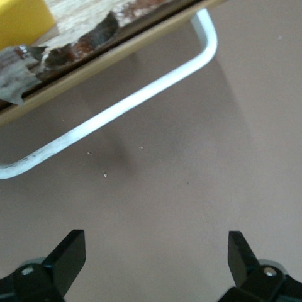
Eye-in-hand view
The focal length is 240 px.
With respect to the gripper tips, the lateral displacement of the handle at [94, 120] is 4 cm to the left.
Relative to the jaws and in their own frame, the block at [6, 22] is 7 cm to the left, 13 cm up and 3 cm back.
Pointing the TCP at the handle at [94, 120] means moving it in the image up.
